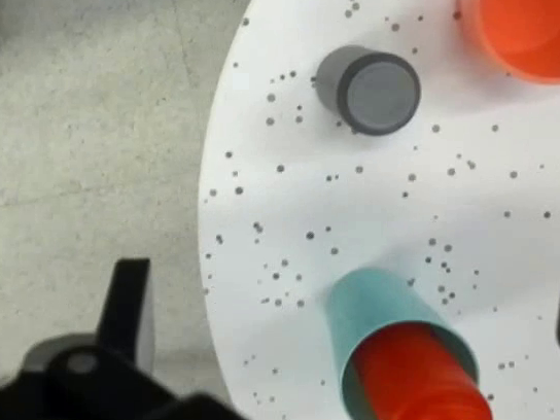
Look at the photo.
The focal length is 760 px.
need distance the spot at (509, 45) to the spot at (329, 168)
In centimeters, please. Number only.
8.2
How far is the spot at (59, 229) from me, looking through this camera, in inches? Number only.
34.4
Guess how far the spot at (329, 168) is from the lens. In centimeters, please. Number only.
30.4
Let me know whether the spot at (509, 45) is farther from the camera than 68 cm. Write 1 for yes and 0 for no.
0
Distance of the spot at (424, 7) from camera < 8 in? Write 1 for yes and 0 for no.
0
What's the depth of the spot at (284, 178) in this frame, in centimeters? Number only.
30.4
